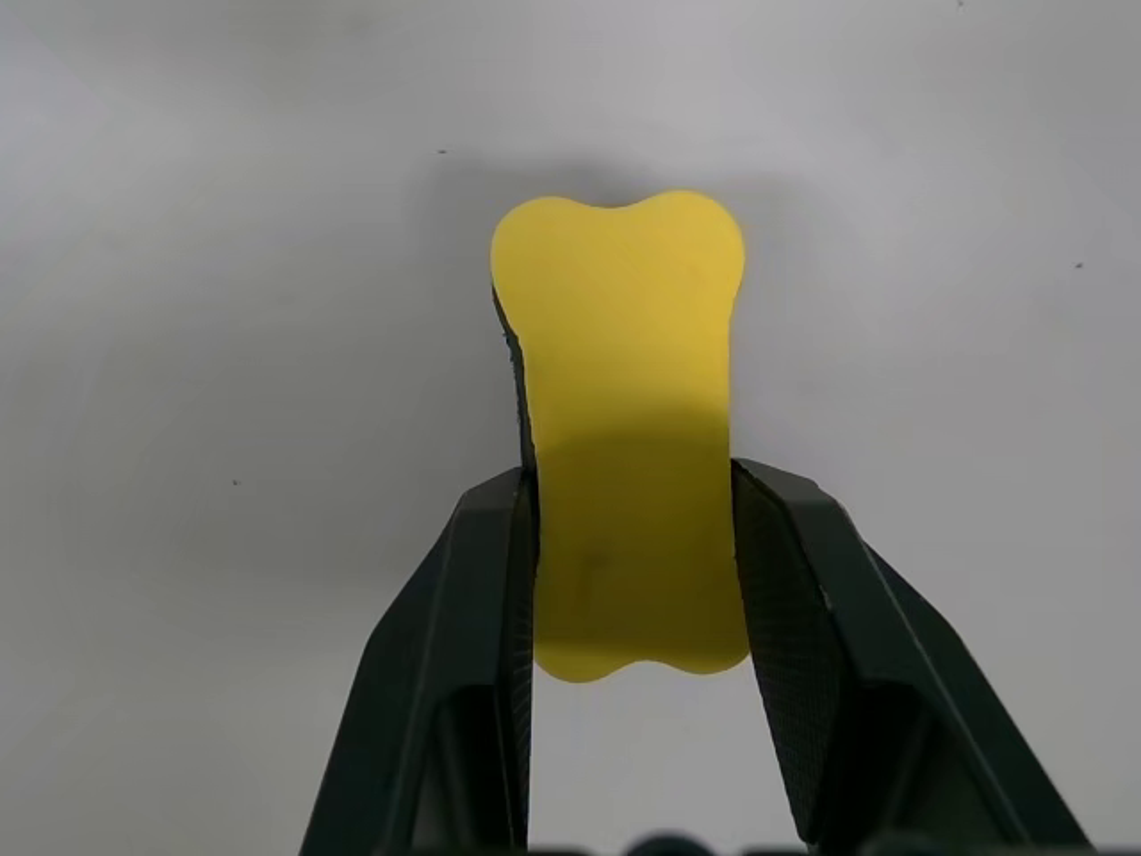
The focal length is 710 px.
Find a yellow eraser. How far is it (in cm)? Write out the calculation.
Pixel: (615, 295)
Edges: (615, 209), (639, 659)
Size in pixels = √((639 - 615)² + (659 - 209)²) = 451 px
Actual size ≈ 6.0 cm
Depth = focal length × actual size / size in pixels = 710 × 6.0 / 451 = 9.4 cm
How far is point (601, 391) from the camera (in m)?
0.092
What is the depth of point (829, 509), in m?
0.077
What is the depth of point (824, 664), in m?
0.065
